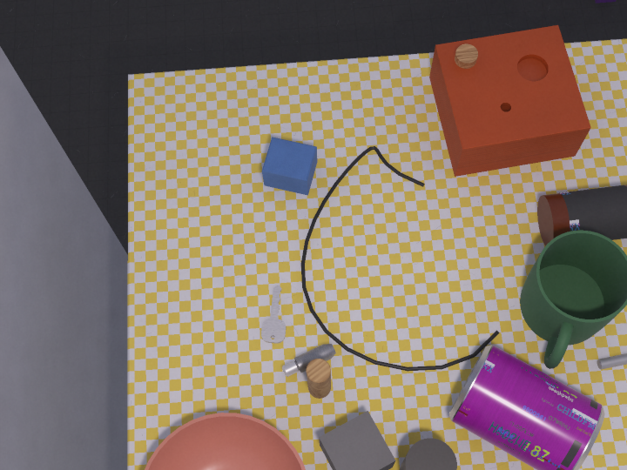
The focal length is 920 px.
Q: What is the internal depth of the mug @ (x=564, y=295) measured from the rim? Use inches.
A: 3 inches
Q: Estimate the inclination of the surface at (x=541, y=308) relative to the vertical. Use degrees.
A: 0 deg
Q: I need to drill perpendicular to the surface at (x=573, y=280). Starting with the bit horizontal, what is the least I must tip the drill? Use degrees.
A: 90 deg
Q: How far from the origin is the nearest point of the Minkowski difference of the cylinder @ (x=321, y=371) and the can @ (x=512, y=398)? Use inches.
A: 4 inches
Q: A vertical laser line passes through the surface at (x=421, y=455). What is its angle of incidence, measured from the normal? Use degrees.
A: 0 deg
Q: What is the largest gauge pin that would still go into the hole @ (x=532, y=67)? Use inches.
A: 1 inch
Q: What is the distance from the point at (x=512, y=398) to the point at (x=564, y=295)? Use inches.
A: 6 inches
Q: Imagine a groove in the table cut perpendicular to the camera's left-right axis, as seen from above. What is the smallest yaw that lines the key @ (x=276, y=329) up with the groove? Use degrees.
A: 8 deg
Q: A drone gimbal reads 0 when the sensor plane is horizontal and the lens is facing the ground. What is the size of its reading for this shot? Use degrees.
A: 21 deg
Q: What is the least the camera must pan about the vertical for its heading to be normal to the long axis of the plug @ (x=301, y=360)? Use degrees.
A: 25 deg
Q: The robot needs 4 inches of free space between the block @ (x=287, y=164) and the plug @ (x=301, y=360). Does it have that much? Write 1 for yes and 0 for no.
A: 1
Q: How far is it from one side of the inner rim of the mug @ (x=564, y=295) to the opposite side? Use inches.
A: 3 inches
